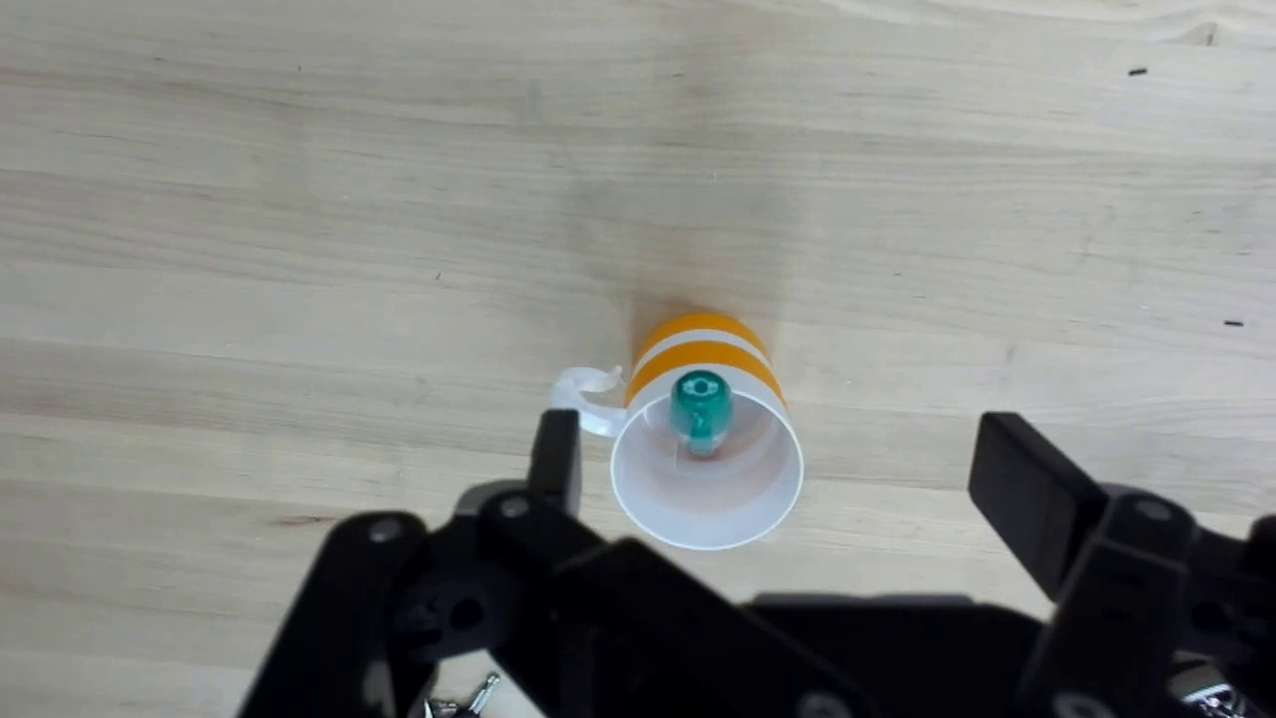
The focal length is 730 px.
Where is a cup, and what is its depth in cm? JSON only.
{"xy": [706, 502], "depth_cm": 31.7}
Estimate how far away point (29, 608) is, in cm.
44.1
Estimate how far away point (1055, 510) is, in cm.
13.0
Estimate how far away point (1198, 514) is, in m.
0.37
